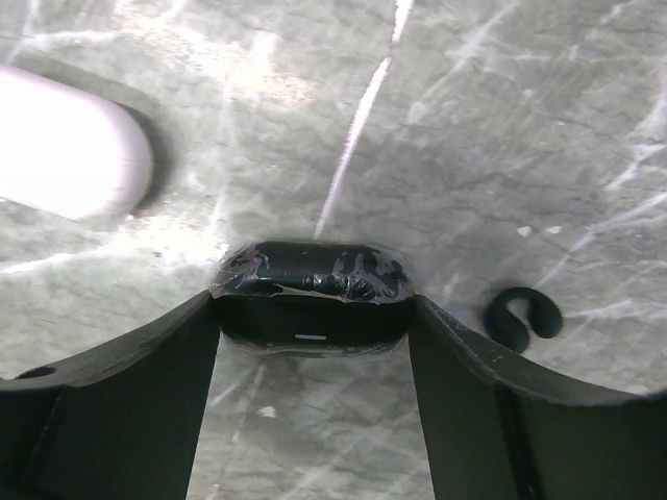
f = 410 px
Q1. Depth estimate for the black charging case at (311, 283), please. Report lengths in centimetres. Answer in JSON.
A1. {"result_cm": 12.5}

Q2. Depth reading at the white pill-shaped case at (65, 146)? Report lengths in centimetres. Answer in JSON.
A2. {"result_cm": 11.7}

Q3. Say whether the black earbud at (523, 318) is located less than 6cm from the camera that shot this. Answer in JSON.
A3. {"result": false}

